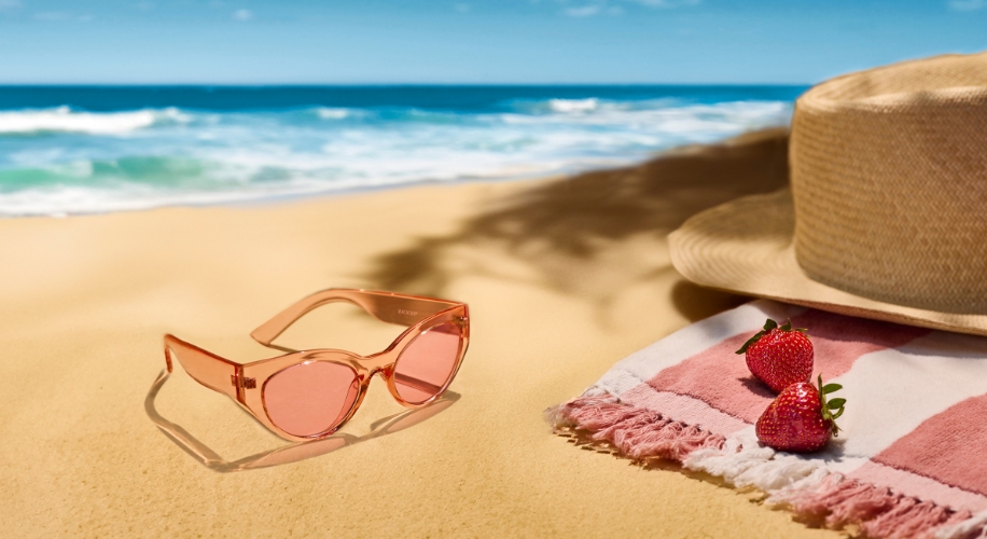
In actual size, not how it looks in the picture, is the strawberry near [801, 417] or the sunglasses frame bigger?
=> sunglasses frame
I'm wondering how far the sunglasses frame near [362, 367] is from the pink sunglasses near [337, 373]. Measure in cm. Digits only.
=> 1.4
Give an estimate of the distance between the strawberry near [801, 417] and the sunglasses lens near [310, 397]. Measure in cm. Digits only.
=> 23.6
